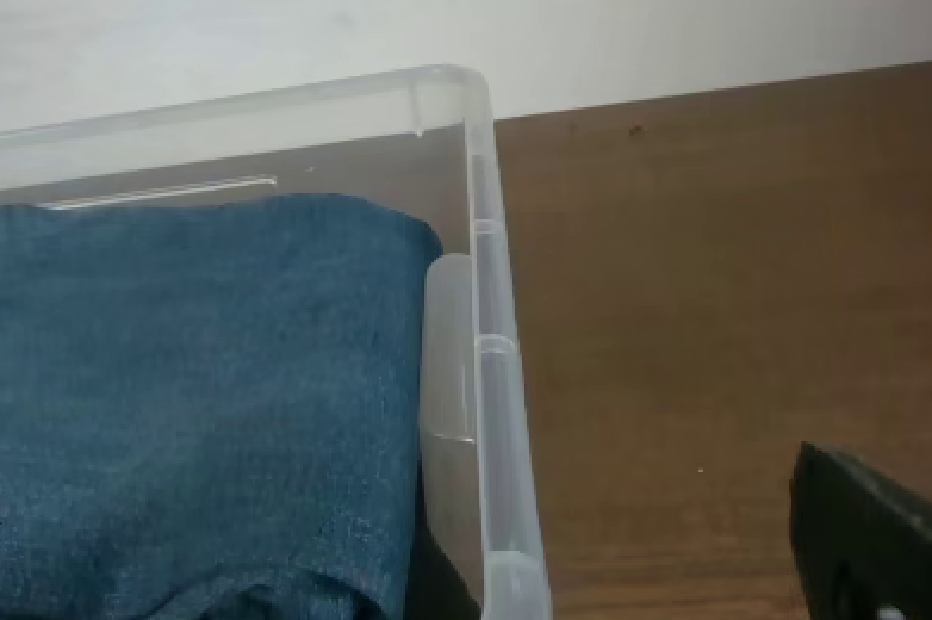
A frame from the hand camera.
(1) how far forward must the claw go to be level with the blue cloth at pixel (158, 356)
I need it in inches. Return JSON.
Solution: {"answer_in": 5.3}
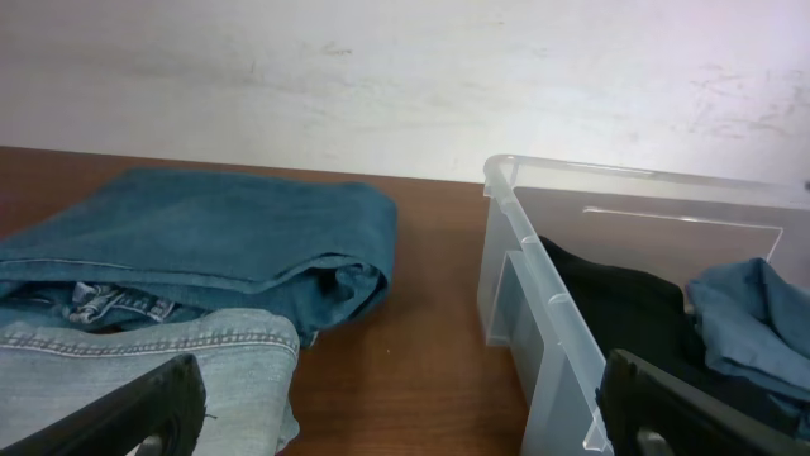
(2) how far forward must the claw go to be level with the container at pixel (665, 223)
I need it in inches. Return JSON.
Solution: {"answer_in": 10.6}
